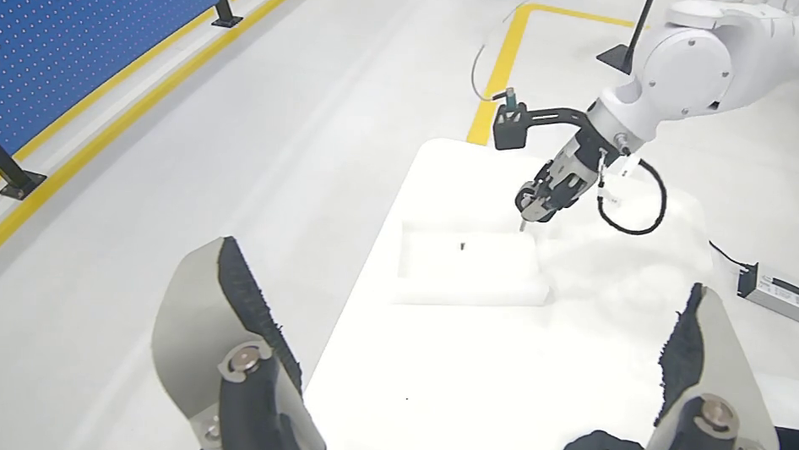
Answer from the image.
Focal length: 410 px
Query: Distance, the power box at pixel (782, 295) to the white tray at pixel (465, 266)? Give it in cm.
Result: ~134.9 cm
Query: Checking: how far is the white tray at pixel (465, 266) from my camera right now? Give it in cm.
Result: Depth: 67.4 cm.
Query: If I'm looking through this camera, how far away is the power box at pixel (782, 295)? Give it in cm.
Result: It's roughly 139.1 cm from the lens.
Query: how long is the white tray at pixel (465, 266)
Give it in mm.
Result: It's about 246 mm long.
